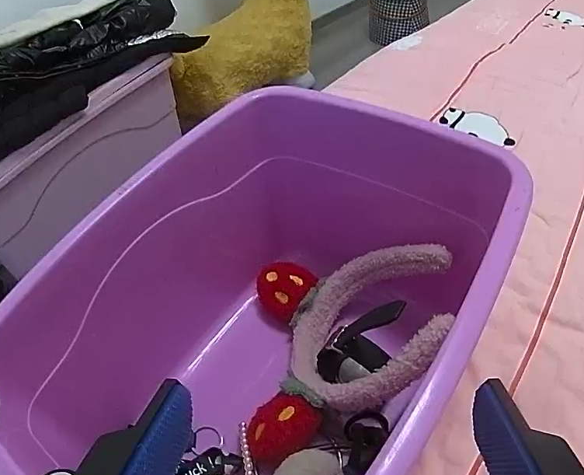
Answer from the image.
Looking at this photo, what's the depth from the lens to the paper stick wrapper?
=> No paper stick wrapper visible.
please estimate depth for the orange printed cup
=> Orange printed cup not found.
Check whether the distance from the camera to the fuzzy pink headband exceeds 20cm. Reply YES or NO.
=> YES.
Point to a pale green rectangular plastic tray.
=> No pale green rectangular plastic tray in this image.
